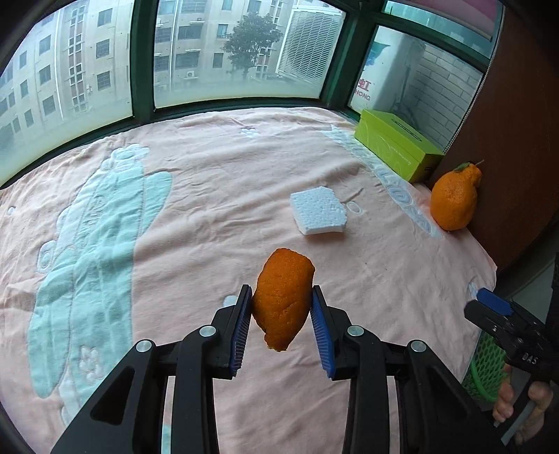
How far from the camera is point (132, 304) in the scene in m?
0.17

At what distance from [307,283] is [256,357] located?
10.6cm

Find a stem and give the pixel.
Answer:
(480, 162)

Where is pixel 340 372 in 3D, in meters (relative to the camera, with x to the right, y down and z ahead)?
(0.021, 0.046, 0.061)

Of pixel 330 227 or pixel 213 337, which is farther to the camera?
pixel 330 227

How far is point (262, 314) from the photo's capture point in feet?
0.34

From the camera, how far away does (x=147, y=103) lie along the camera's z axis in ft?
1.18

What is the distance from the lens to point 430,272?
267mm

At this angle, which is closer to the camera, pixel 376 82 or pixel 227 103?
pixel 227 103

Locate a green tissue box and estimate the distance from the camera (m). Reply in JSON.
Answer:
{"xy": [395, 143], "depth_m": 0.409}

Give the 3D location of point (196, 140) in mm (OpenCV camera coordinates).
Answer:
(-158, -185, 361)

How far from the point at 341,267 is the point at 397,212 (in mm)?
183

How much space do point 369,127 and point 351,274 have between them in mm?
414

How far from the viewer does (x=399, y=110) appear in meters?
0.81

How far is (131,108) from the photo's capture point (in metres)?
0.36

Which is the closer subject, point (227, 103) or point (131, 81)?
point (131, 81)

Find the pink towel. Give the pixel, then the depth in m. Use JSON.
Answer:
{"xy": [210, 210], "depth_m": 0.262}

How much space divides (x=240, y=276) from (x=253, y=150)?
9.73 inches

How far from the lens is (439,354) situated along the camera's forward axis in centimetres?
18.5

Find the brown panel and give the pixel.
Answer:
(517, 140)

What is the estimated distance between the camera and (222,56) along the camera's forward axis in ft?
1.27

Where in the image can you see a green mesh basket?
(487,367)
